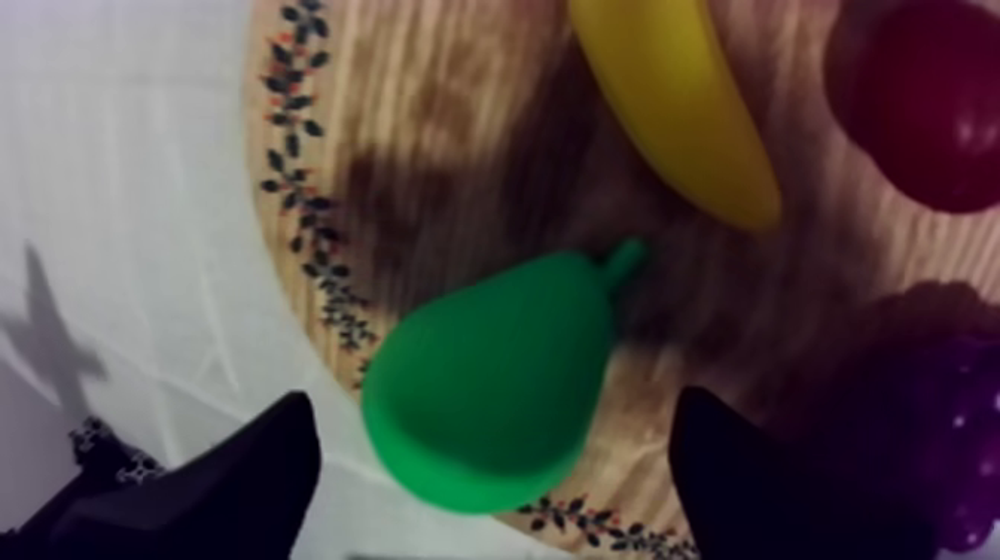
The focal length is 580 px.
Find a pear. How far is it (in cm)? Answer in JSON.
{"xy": [499, 380], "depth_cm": 13.9}
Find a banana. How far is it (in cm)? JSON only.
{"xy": [679, 106], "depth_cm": 11.5}
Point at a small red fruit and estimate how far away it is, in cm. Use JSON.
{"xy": [930, 106], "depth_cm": 9.0}
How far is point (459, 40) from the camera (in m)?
0.158
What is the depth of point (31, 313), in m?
0.337
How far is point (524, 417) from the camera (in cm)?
14.0
